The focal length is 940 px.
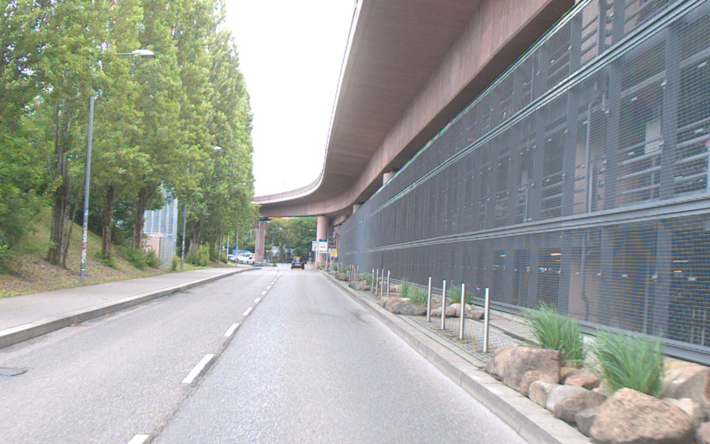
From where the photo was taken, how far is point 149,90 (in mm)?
47886

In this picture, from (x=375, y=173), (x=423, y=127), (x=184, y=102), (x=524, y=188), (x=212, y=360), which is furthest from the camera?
(x=375, y=173)

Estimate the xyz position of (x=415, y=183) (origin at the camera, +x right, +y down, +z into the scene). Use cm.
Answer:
(282, -171, 4426)

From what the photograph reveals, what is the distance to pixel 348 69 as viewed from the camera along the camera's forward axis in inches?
1860

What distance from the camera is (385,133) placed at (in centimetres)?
7013

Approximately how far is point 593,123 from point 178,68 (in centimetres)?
4547

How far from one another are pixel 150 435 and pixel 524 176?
15.4 metres

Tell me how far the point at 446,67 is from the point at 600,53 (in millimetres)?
24004

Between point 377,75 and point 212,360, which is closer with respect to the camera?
point 212,360

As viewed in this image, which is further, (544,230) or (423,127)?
(423,127)

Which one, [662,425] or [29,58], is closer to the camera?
[662,425]

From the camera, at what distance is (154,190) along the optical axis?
5905cm

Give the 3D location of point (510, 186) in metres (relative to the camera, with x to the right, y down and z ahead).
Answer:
(3.85, -0.83, 23.40)

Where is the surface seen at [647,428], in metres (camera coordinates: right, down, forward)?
(2.15, 1.45, 6.93)

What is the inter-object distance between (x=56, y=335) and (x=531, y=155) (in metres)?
10.9

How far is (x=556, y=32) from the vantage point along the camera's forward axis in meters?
19.7

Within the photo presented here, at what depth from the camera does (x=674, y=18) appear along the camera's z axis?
43.4 feet

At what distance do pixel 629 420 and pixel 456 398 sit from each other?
345cm

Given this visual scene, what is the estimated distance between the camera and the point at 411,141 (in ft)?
174

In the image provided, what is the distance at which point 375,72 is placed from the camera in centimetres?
4734

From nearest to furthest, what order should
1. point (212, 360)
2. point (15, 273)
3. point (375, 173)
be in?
point (212, 360), point (15, 273), point (375, 173)

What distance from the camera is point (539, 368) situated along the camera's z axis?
384 inches

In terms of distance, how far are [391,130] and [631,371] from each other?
5812 cm
